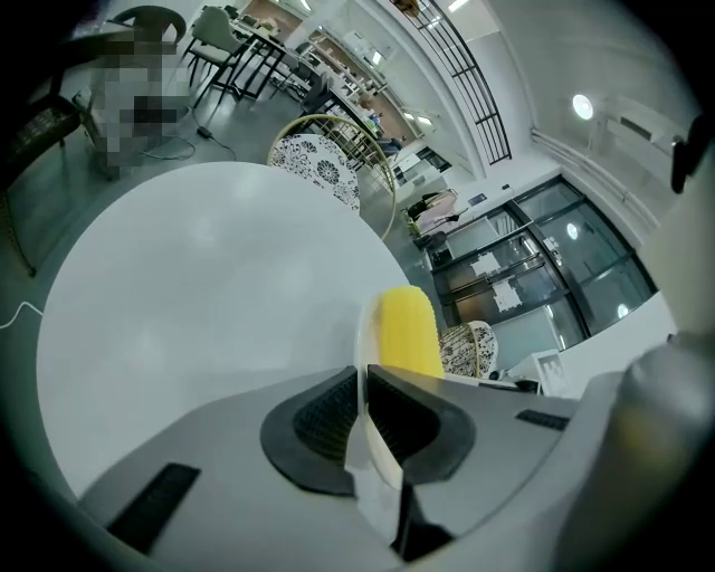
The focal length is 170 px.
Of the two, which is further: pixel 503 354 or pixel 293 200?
pixel 503 354

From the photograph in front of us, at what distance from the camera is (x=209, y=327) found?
89 mm

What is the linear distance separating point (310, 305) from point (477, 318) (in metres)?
3.748

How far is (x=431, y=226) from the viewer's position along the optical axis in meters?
3.851

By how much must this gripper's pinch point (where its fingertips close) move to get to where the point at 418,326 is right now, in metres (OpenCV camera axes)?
(0.039, -0.019, 0.020)

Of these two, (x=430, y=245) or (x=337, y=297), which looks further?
(x=430, y=245)

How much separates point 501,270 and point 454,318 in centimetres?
142.8

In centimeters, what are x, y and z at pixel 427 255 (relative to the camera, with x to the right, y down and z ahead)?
(176.8, -75.2, 423.3)

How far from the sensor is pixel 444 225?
3793 mm

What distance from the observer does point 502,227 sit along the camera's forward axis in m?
3.181

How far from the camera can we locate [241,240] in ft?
0.423

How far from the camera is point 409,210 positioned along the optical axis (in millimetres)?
4235

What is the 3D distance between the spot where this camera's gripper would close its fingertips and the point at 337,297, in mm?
104

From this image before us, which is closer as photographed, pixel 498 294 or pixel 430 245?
pixel 498 294

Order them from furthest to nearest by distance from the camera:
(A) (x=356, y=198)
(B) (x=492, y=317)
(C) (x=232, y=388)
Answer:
(B) (x=492, y=317), (A) (x=356, y=198), (C) (x=232, y=388)

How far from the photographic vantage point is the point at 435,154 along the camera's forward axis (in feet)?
16.113

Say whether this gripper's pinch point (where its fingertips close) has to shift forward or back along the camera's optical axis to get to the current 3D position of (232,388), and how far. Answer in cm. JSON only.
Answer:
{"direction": "back", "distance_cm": 2.5}

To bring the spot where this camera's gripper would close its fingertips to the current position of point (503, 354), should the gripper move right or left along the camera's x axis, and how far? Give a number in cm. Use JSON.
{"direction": "right", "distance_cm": 258.2}

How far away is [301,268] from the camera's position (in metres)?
0.173

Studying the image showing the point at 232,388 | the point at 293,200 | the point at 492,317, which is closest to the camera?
the point at 232,388

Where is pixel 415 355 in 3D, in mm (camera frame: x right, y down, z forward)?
(43, 56, 122)

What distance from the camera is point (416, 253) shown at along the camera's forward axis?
3763 mm

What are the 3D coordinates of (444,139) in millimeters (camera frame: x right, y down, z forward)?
(2492, -4296, 3787)

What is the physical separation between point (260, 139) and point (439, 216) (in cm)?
387.5

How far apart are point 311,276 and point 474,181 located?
5.555 m

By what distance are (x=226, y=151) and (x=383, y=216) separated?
8.909 ft

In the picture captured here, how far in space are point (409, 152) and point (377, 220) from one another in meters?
4.705
